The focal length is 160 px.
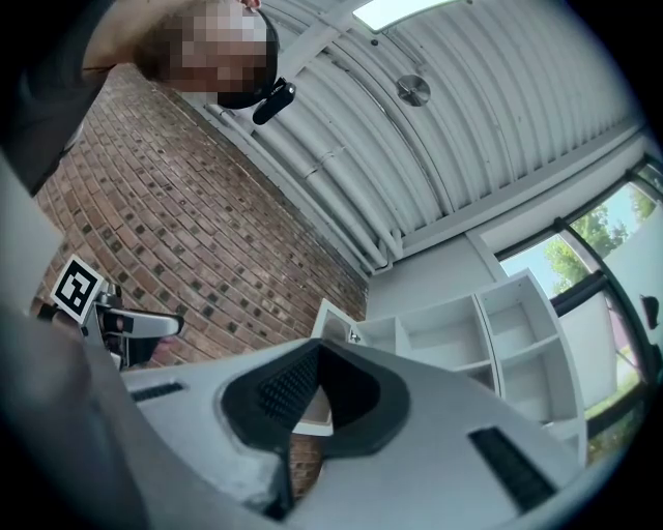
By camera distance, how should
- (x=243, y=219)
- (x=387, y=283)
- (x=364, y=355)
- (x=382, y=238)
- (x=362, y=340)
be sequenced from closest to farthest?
(x=364, y=355), (x=243, y=219), (x=362, y=340), (x=382, y=238), (x=387, y=283)

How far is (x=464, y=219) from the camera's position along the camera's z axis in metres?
1.069

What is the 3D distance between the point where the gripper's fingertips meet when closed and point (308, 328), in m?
0.808

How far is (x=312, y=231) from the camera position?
3.989ft

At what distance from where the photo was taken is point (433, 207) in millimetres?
1251

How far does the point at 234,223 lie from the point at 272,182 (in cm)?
53.5

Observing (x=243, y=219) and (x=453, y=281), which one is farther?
(x=453, y=281)

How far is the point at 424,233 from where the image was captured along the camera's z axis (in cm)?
133.3

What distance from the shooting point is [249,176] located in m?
0.928

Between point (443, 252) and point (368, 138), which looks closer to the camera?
point (368, 138)

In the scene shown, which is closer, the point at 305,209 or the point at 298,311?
the point at 298,311

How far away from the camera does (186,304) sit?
47.1cm

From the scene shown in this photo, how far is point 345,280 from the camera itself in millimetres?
1308

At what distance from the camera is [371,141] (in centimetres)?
102.8

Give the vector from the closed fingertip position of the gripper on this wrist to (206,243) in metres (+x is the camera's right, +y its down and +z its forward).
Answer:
(-0.527, -0.147, 0.498)

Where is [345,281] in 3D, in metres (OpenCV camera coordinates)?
(0.167, 0.139, 1.305)

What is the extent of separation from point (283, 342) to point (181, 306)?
47.3 cm

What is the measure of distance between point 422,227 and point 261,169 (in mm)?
1539

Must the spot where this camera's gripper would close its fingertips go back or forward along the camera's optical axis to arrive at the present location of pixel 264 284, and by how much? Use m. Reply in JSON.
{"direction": "forward", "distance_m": 0.650}

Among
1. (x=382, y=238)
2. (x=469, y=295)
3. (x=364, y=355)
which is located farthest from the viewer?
(x=382, y=238)

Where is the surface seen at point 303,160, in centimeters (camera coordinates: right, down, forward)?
(-15.0, -69.1, 92.7)

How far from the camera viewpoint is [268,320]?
0.700 m

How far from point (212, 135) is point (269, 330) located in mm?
1361

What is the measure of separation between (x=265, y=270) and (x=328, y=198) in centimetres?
65.1

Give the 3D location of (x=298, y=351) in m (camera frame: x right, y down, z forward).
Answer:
(-0.017, 0.055, 0.090)

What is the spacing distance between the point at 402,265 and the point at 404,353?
94.5 cm

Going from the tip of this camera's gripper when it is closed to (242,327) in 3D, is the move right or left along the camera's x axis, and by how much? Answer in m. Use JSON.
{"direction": "left", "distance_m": 0.346}
